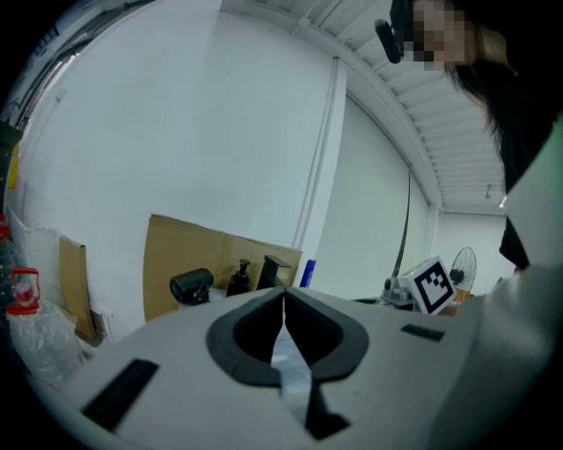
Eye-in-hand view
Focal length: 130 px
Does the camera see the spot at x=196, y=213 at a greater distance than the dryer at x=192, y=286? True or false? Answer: true
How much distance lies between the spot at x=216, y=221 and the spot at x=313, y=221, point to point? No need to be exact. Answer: 0.40 m
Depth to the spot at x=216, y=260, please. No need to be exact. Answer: 0.43 m
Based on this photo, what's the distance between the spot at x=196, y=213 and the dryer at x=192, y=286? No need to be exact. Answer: 0.25 m
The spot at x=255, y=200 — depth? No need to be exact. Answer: 0.51 m
